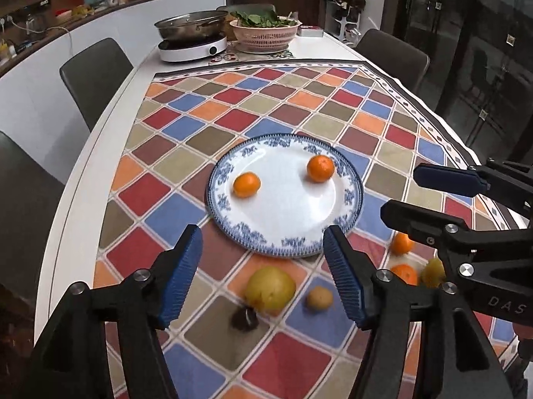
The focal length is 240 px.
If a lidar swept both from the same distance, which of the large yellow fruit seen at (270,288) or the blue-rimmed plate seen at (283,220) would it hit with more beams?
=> The blue-rimmed plate
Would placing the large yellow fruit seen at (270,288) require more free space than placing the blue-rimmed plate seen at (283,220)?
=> No
